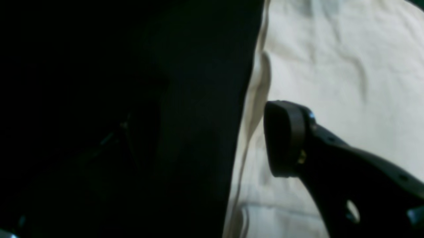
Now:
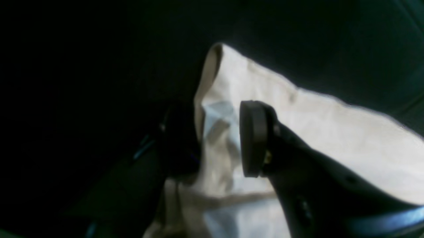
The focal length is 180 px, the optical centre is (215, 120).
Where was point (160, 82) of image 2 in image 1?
[225, 47]
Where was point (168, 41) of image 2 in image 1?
[224, 24]
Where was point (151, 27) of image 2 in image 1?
[214, 20]
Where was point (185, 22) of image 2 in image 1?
[231, 11]
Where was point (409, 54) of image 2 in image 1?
out of view
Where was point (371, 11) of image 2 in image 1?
out of view
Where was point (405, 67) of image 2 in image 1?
out of view
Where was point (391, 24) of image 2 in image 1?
out of view
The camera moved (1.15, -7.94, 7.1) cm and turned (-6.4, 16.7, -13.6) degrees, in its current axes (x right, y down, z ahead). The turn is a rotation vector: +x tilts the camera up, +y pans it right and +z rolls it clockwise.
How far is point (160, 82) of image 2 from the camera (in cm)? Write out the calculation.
In image 1: (225, 47)
Lens distortion: small
Corrected for the turn = (225, 47) rotated by (6.4, -16.7, 13.6) degrees = (192, 20)
Parallax in y = 20 − 82 = -62 px
Pixels from centre = 20 − 120 = -100 px
Depth = (focal length × move down − pixels from centre × move ahead) / parallax = (180 × (-7.94) − (-100) × 7.1) / (-62) = (-1429.2 − (-710)) / (-62) = -719.2 / (-62) = 11.6 cm
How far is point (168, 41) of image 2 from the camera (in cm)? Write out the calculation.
In image 1: (224, 24)
Lens distortion: small
Corrected for the turn = (224, 24) rotated by (6.4, -16.7, 13.6) degrees = (197, -6)
Parallax in y = -6 − 41 = -47 px
Pixels from centre = -6 − 120 = -126 px
Depth = (focal length × move down − pixels from centre × move ahead) / parallax = (180 × (-7.94) − (-126) × 7.1) / (-47) = (-1429.2 − (-894.6)) / (-47) = -534.6 / (-47) = 11.4 cm
